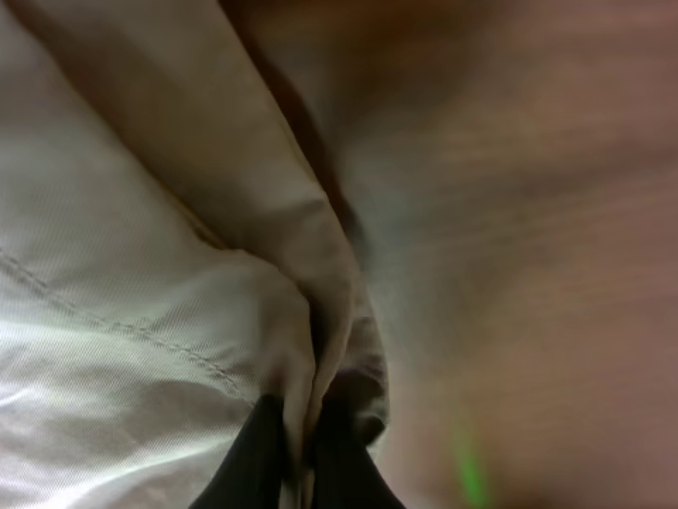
| 3D dist pixel [469, 417] to pixel [575, 149] | 11 centimeters |
| nearer the camera, pixel [673, 386] or pixel [465, 250] | pixel [465, 250] |
| pixel [372, 190] depth from viewpoint | 8 centimeters |
